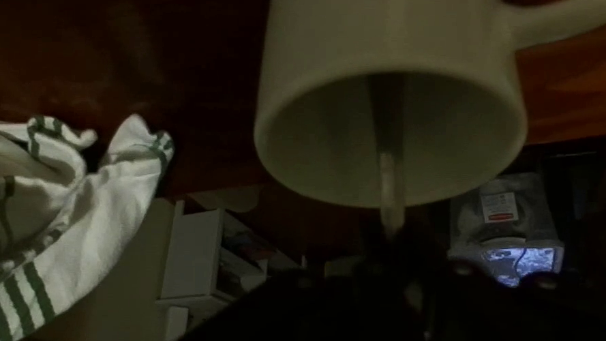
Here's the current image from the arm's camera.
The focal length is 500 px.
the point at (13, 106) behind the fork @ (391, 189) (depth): 17.3 cm
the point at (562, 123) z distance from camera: 30.9 cm
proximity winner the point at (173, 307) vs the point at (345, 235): the point at (173, 307)
